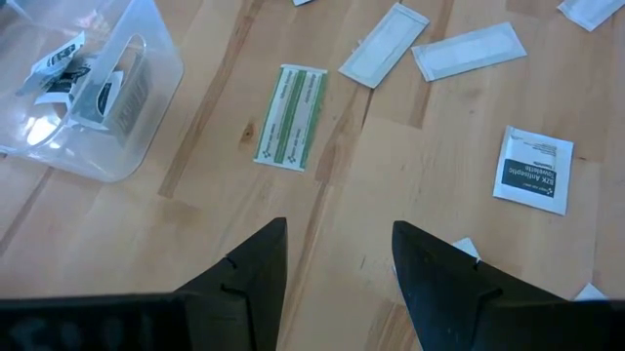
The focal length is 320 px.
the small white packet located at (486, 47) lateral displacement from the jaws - 5 inches to the right
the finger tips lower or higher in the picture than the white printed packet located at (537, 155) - lower
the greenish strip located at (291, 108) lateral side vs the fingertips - left
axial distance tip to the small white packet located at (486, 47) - 7 inches
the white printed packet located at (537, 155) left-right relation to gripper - right
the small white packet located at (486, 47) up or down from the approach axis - up
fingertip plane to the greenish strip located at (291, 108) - 6 inches
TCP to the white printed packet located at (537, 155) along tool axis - 5 inches
